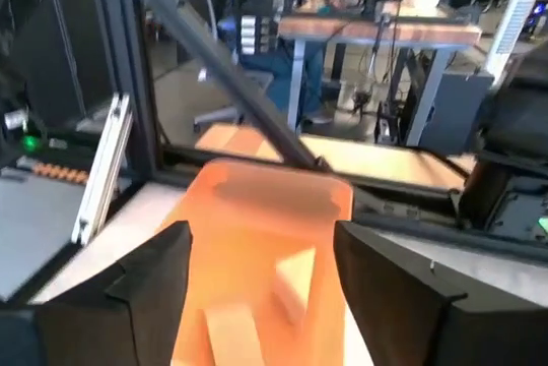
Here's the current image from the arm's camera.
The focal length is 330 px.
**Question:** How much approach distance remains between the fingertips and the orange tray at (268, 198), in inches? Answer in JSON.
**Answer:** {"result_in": 7.0}

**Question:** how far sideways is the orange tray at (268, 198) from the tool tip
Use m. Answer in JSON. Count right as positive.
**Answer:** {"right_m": 0.026}

